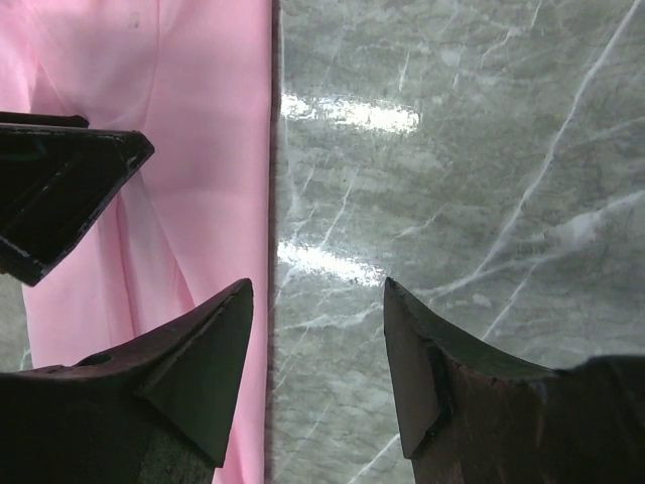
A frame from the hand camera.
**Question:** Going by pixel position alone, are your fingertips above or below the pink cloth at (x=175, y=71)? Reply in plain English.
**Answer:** In the 2D image, the fingertips are below the pink cloth at (x=175, y=71).

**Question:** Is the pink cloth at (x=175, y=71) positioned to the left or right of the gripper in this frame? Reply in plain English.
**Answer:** Relative to the gripper, the pink cloth at (x=175, y=71) is on the left.

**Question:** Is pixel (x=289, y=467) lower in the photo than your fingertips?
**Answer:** Yes.

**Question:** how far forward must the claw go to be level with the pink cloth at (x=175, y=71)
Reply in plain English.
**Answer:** The gripper's remaining advance to be level with the pink cloth at (x=175, y=71) is 144 mm.

